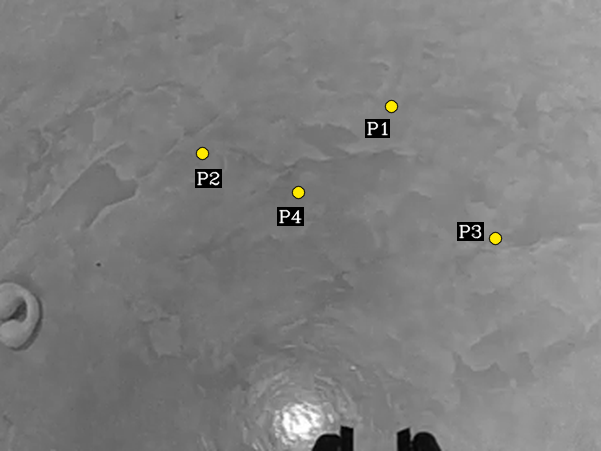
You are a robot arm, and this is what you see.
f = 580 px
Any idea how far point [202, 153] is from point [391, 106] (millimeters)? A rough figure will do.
Roughly 92 mm in a straight line.

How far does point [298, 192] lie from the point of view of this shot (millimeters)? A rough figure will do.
About 252 mm.

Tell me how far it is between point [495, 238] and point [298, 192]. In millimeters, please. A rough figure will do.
I'd say 87 mm.

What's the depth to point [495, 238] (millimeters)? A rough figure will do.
234 mm.

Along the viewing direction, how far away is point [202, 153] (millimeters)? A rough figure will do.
The depth is 265 mm.

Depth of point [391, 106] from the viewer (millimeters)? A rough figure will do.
That's 267 mm.

